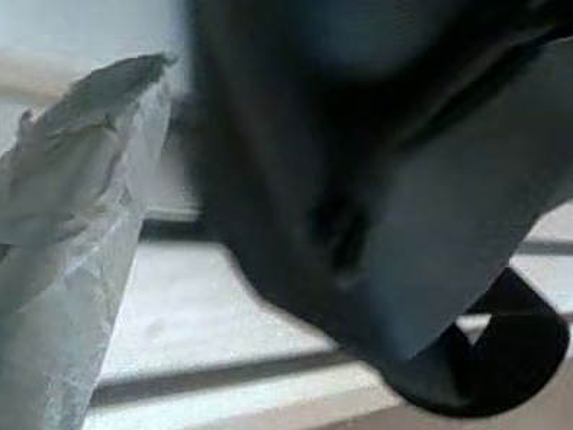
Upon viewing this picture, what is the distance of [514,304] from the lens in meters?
0.313

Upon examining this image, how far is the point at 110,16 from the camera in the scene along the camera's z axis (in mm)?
207

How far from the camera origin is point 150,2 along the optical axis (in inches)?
8.39

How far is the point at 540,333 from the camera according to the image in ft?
1.032
